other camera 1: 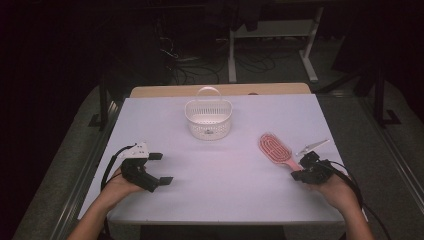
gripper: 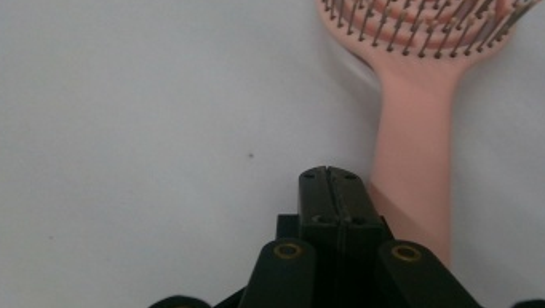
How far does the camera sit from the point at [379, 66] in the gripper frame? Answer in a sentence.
By my estimate, the point at [379, 66] in the gripper frame is 4.7 inches from the camera.

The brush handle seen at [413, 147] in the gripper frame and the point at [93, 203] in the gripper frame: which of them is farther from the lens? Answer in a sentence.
Of the brush handle seen at [413, 147] in the gripper frame and the point at [93, 203] in the gripper frame, the one sitting further away is the point at [93, 203] in the gripper frame.

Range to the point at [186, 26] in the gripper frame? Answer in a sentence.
From the lens, the point at [186, 26] in the gripper frame is about 5.5 inches away.

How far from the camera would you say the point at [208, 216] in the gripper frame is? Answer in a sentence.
The camera depth at the point at [208, 216] in the gripper frame is 4.8 inches.

